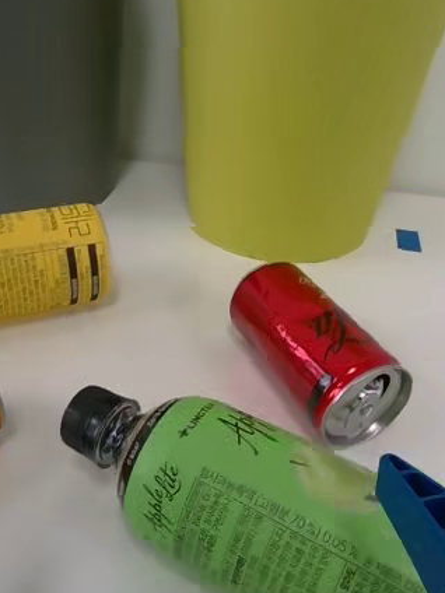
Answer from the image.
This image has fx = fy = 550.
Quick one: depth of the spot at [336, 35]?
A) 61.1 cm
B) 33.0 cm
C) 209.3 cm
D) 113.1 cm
B

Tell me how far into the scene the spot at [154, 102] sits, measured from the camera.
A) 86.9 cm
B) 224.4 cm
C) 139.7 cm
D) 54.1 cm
D

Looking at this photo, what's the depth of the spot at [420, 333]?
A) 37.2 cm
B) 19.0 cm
A

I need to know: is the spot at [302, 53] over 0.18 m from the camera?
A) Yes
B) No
A

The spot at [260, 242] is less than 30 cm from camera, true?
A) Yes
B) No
B

